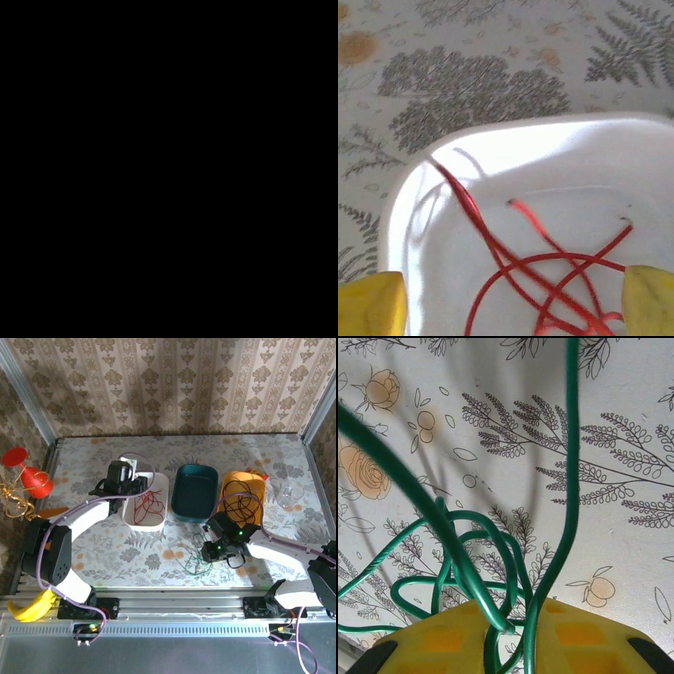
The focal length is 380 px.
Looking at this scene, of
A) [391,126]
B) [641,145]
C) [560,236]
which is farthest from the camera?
[391,126]

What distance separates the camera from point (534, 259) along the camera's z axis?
0.216 meters

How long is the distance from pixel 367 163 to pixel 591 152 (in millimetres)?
136

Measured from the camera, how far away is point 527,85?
26.6 cm

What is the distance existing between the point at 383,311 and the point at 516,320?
0.137 m

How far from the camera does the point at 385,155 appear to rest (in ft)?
0.791

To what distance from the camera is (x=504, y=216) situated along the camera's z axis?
225 mm

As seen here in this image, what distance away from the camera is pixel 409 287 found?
7.44 inches

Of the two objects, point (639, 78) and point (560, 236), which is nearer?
point (560, 236)

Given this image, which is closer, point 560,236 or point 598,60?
point 560,236

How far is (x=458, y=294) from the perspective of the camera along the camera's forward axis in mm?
209

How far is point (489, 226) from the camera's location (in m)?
0.223

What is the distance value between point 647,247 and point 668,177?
45mm

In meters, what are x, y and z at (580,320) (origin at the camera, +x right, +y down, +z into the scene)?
(0.040, 0.081, 0.206)

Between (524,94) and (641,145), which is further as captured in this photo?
(524,94)

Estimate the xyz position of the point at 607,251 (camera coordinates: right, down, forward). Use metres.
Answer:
(0.058, 0.047, 0.220)

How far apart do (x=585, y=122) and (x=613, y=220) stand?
0.240ft

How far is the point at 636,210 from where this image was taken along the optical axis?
228 millimetres

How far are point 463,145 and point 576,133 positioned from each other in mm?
56

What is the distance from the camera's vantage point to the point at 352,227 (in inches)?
8.75

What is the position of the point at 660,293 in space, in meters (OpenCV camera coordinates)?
(0.031, 0.025, 0.076)

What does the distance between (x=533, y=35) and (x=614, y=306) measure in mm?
194

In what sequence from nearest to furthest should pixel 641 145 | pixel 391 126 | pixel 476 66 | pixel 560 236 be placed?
pixel 641 145, pixel 560 236, pixel 391 126, pixel 476 66
